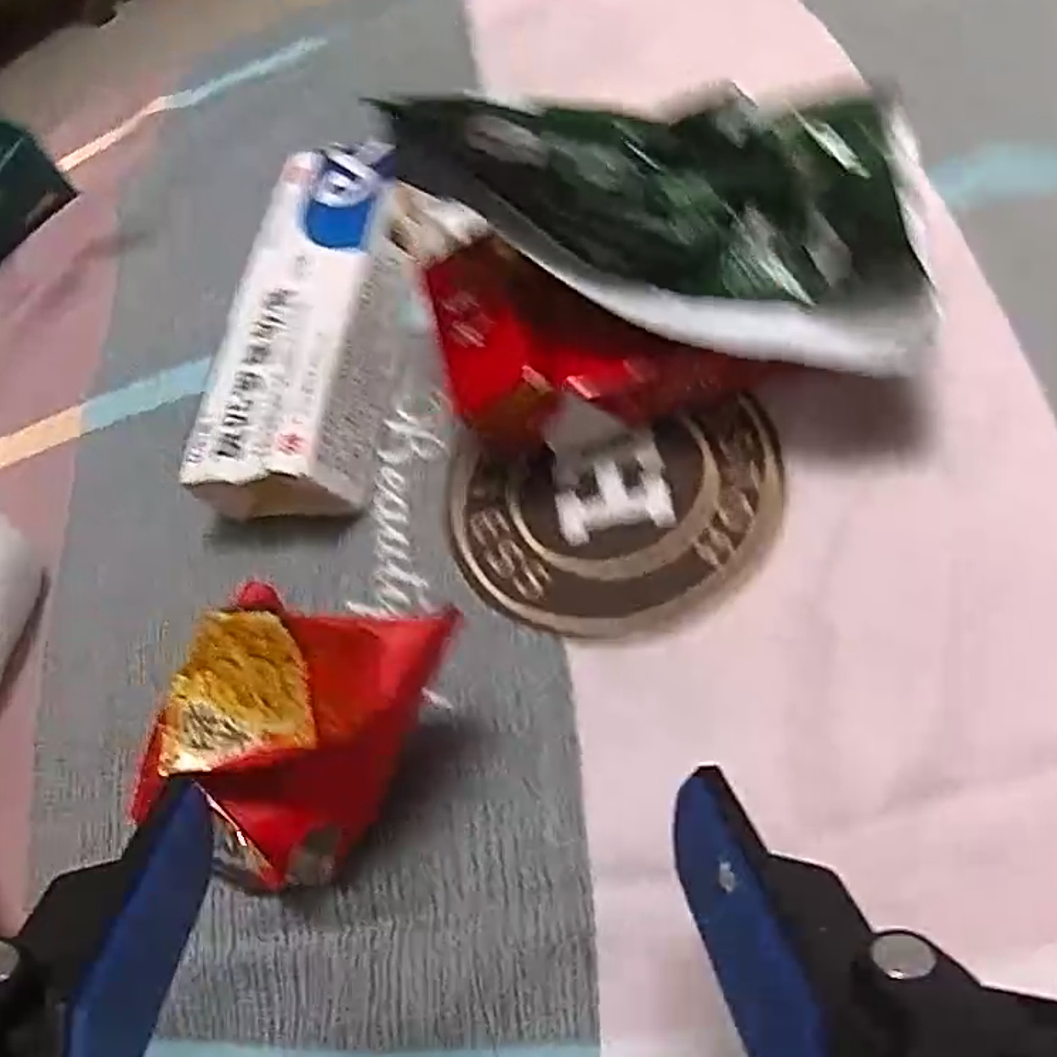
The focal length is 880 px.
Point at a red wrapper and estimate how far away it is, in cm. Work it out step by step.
Position in the image: (287, 715)
Edges: (175, 676), (394, 766)
Size in the image = sqrt((394 - 175)**2 + (766 - 676)**2) = 237 px
True size ~ 4.4 cm
Distance = focal length * true size / size in the image = 880 * 4.4 / 237 = 16.3 cm
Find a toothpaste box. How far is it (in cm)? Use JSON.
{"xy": [302, 375], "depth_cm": 22.4}
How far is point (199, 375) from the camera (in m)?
0.272
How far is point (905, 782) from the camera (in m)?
0.153
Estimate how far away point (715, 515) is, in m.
0.192
